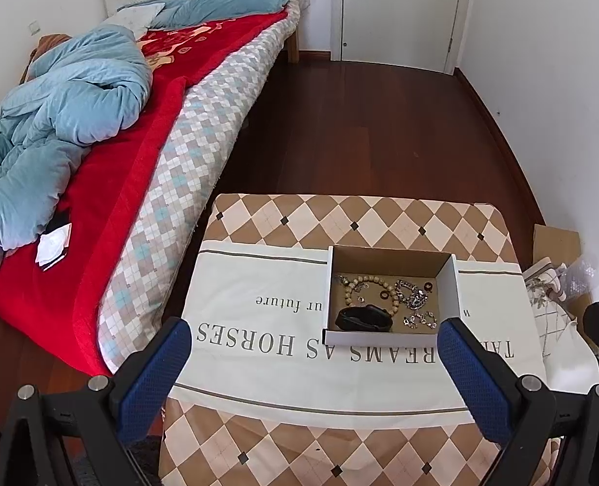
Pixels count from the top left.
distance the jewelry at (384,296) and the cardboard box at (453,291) About 10.6 centimetres.
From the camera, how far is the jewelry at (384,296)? About 43.2 centimetres.
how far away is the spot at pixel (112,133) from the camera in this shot About 59.2 centimetres.
